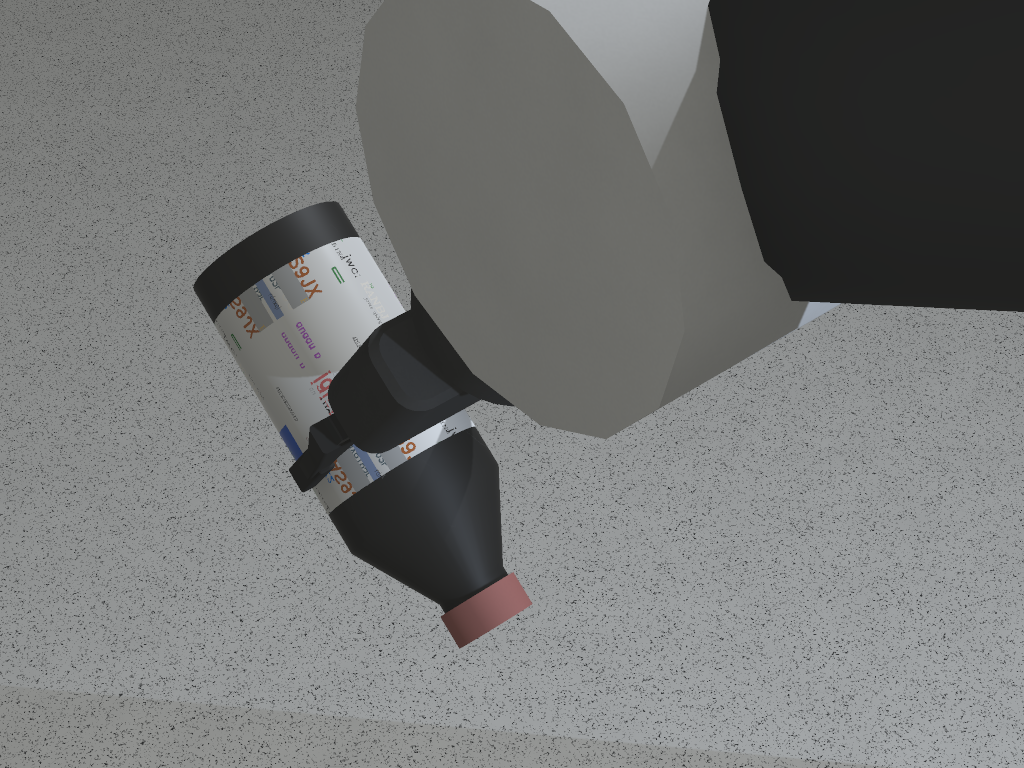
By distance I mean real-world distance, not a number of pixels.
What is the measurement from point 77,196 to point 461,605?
1806mm

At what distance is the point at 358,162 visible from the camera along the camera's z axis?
240.9cm

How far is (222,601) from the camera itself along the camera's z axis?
180.9 centimetres

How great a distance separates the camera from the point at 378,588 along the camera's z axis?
1.82 meters

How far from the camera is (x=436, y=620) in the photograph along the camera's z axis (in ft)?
5.88

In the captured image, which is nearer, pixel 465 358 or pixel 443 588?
pixel 465 358

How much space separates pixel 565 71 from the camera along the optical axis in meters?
0.37

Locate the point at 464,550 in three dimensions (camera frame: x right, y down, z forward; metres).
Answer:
(-0.016, 0.057, 0.644)

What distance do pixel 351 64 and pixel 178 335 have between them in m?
0.63

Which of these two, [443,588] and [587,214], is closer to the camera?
[587,214]

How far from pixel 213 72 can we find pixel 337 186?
0.34 m

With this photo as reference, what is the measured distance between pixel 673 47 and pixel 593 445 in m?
1.62

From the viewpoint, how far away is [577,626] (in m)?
1.78

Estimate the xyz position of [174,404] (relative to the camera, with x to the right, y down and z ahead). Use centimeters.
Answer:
(-36.5, 2.2, 203.7)

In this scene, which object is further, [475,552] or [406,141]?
[475,552]

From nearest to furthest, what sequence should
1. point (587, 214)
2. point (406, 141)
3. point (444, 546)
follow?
point (587, 214) < point (406, 141) < point (444, 546)

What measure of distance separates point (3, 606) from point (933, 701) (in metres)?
0.88

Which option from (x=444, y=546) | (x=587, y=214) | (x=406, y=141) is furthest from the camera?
(x=444, y=546)

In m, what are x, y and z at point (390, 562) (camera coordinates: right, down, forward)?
(-0.042, 0.061, 0.647)

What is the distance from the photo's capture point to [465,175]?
1.360 feet

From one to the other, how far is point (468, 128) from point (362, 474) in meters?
0.25

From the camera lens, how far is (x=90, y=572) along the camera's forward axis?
1.84 m

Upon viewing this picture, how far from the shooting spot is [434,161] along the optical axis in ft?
1.39
